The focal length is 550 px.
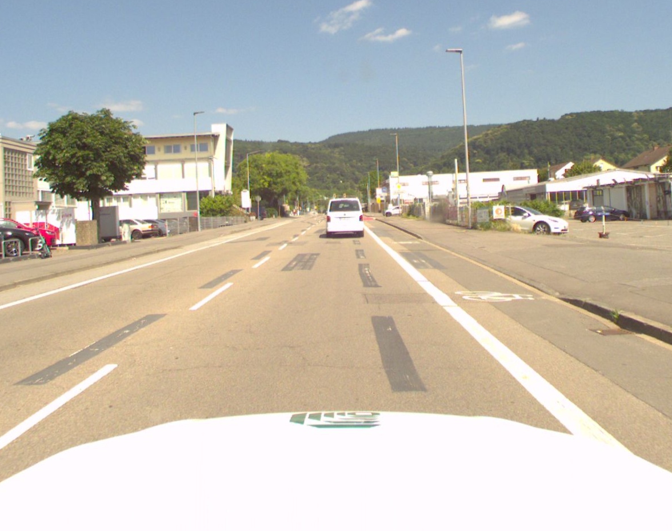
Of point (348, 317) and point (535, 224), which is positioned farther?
point (535, 224)

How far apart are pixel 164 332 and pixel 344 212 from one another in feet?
66.0

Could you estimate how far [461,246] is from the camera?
1943 centimetres

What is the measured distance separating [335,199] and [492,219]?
24.7ft

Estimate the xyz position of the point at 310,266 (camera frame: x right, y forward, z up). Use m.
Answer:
(-0.69, 14.51, 0.03)

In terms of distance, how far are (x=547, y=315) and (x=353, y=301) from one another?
2929mm

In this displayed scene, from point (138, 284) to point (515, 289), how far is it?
25.7 ft

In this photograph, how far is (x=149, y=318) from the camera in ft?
25.8

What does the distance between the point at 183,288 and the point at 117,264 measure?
8867 mm

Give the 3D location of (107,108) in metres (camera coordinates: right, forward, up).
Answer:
(-11.36, 26.67, 7.69)

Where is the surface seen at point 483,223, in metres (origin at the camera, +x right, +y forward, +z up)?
(7.02, 26.47, 2.06)

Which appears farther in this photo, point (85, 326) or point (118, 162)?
point (118, 162)

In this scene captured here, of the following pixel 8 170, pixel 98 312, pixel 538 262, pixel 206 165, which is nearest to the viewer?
pixel 98 312

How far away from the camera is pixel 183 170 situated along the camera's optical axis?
68924mm

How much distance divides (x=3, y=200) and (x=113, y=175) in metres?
26.4

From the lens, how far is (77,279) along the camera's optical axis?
565 inches

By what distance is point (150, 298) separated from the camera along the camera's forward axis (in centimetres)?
995

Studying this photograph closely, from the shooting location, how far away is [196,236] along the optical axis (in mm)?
36578

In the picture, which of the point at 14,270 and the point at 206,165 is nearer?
the point at 14,270

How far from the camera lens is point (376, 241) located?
2373cm

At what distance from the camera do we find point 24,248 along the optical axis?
22.0m

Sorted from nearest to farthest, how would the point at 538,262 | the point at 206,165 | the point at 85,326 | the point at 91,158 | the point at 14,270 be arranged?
the point at 85,326
the point at 538,262
the point at 14,270
the point at 91,158
the point at 206,165

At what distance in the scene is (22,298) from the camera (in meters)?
11.3
